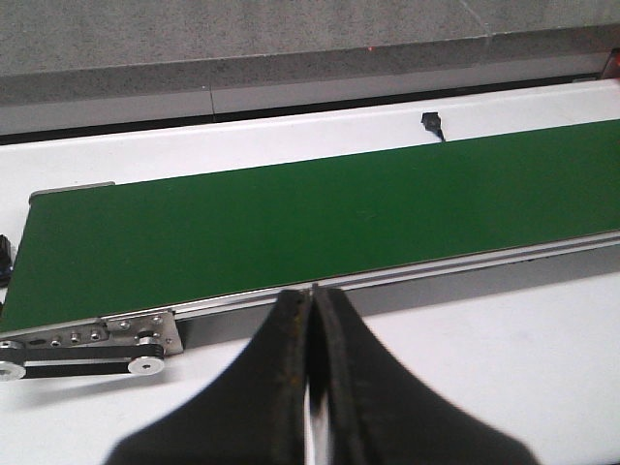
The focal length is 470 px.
relative depth the spot at pixel x=392, y=89 wrt the spot at pixel x=91, y=382: 27.0 cm
the spot at pixel x=84, y=62–the spot at pixel x=168, y=25 distance: 12.4 cm
the spot at pixel x=508, y=285 z distance from camera: 47.3 cm
the spot at pixel x=557, y=118 distance to camera: 66.0 cm
nearest to cam (the spot at pixel x=168, y=25|the spot at pixel x=423, y=398): the spot at pixel x=423, y=398
